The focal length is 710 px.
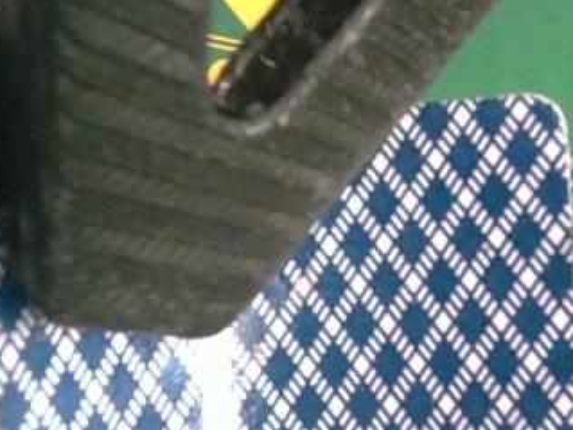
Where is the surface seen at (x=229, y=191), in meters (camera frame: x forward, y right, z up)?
(0.044, -0.004, 0.001)

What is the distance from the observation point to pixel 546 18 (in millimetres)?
340

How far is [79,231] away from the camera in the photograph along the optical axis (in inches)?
1.53

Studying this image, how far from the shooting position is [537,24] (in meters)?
0.34

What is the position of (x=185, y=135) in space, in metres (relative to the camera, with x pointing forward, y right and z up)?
(0.040, -0.006, 0.004)

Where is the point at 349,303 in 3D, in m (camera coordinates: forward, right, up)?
(0.054, 0.005, -0.007)

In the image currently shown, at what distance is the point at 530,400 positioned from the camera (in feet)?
0.17

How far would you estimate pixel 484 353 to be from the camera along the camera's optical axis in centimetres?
5.2

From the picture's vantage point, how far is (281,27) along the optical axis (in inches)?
1.96

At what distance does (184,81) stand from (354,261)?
2.2 centimetres

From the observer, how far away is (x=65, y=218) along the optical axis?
0.04 metres

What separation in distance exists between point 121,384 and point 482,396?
2.6 centimetres

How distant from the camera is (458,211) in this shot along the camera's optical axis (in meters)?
0.06

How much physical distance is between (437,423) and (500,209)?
0.68 inches

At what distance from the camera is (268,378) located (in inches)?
2.08

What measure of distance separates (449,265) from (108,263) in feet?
0.09
